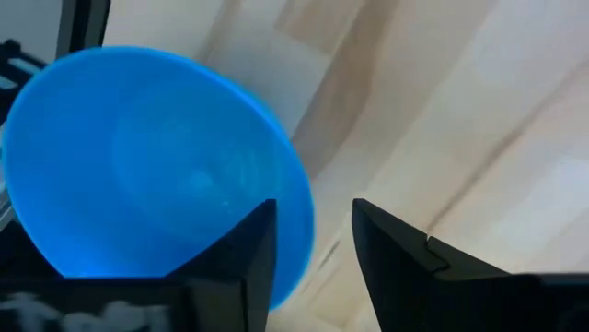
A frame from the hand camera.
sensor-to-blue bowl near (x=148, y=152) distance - 15 cm.
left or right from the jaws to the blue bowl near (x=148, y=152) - Left.
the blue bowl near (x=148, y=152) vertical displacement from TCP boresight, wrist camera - 1 cm up.
